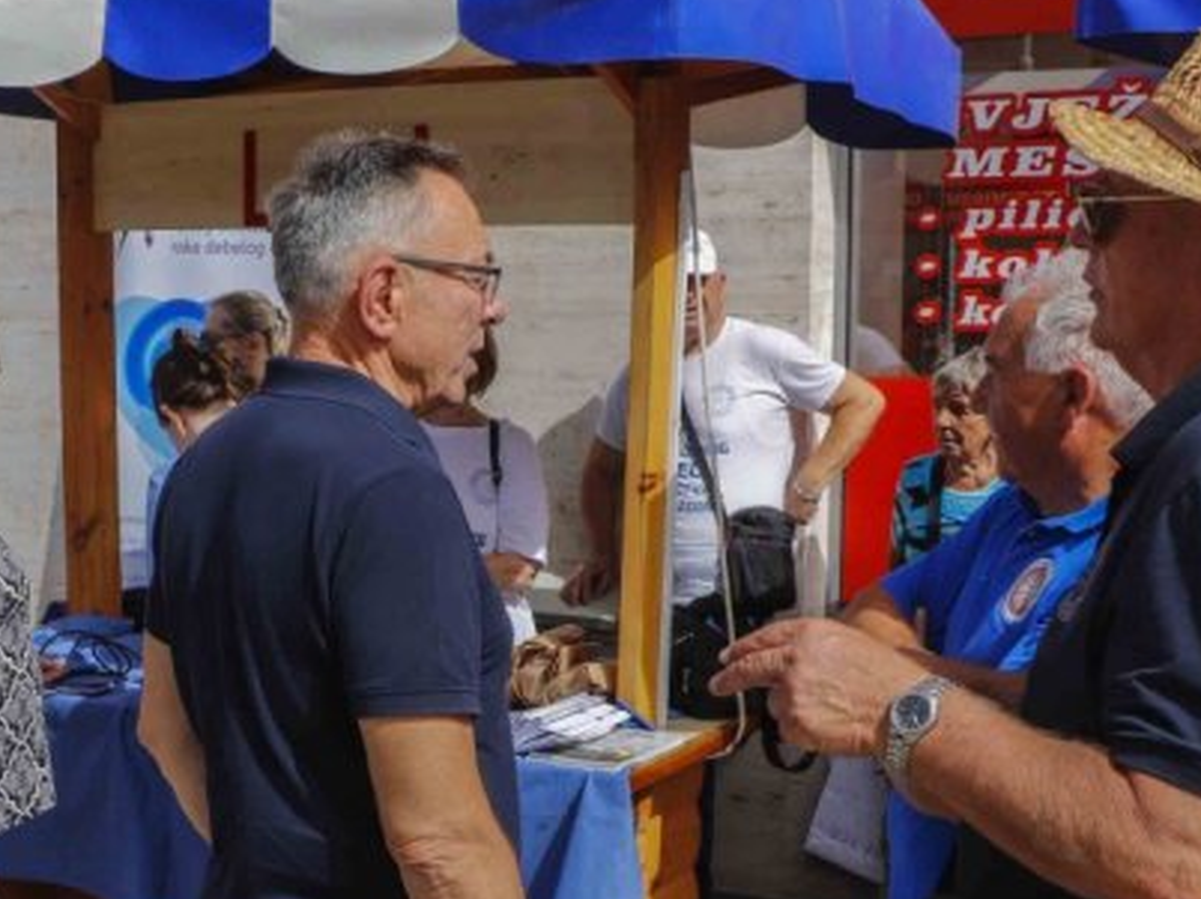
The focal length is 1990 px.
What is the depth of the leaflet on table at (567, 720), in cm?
403.1
